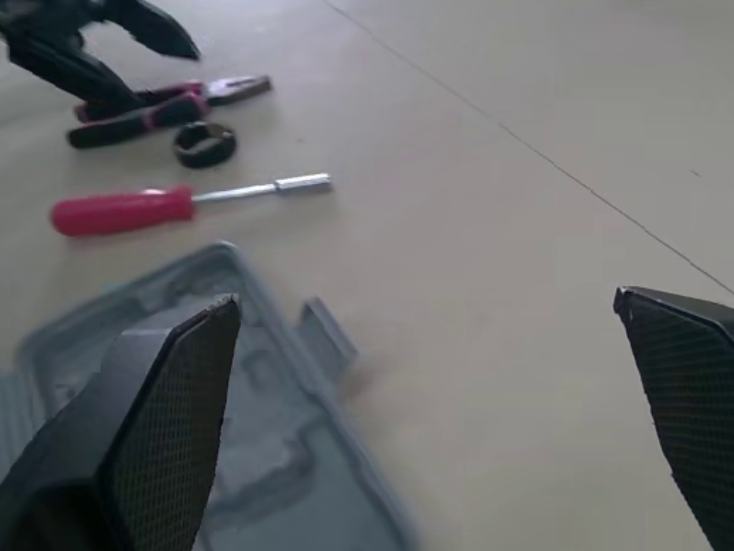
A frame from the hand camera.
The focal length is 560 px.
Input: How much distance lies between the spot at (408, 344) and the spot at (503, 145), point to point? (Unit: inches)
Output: Estimated: 6.4in.
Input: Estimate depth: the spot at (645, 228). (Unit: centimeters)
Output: The depth is 29.6cm.
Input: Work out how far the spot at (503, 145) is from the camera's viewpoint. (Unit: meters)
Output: The camera is 0.357m from the spot at (503, 145).
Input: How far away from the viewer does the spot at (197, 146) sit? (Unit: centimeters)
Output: Around 39.8cm.
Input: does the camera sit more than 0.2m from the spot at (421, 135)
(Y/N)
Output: Y
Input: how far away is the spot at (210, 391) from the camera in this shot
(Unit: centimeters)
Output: The camera is 8.5cm from the spot at (210, 391).
